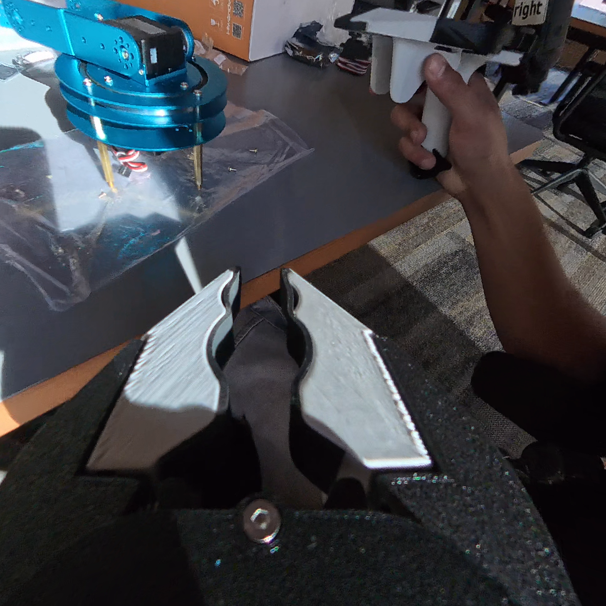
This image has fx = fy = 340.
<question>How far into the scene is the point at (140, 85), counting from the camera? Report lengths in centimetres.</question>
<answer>22</answer>
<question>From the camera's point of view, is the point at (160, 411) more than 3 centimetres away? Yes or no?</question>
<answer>yes</answer>
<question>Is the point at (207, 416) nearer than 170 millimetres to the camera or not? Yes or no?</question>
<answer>yes</answer>
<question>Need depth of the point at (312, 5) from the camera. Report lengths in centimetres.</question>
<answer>55</answer>
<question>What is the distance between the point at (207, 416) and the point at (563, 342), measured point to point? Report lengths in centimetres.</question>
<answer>35</answer>
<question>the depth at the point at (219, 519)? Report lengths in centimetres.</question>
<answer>5</answer>
